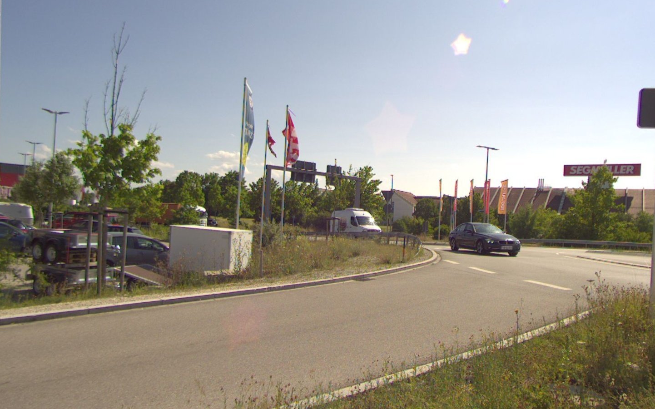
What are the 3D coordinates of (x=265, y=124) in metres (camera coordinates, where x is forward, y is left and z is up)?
(26.72, 3.69, 4.53)

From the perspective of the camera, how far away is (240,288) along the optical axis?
8365mm

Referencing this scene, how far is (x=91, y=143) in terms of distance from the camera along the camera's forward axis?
31.5 ft

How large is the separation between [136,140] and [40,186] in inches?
1013

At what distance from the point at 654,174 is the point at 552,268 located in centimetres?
764

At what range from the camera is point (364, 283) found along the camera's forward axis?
9.50 meters

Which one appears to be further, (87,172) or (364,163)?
(364,163)

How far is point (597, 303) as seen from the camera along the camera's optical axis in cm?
576

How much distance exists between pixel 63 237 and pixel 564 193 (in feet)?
171

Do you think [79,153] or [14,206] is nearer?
[79,153]

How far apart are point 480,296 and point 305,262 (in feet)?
24.7

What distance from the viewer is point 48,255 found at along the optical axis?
12.6m

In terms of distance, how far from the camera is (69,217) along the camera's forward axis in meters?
32.8

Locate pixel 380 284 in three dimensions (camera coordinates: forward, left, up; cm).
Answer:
(927, -111, -161)

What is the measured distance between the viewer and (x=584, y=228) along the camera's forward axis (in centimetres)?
4980

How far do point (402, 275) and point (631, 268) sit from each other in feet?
27.0

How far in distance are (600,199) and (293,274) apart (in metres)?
49.1

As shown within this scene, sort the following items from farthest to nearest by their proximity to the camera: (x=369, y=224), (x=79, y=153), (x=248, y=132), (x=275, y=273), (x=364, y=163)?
1. (x=364, y=163)
2. (x=369, y=224)
3. (x=248, y=132)
4. (x=275, y=273)
5. (x=79, y=153)

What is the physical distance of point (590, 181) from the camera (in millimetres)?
49663

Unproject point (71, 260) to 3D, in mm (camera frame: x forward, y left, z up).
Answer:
(12835, 7264, -1538)

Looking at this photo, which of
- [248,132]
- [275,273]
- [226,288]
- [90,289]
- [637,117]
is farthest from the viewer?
[248,132]

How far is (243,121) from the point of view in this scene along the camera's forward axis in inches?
755

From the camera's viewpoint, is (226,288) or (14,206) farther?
(14,206)
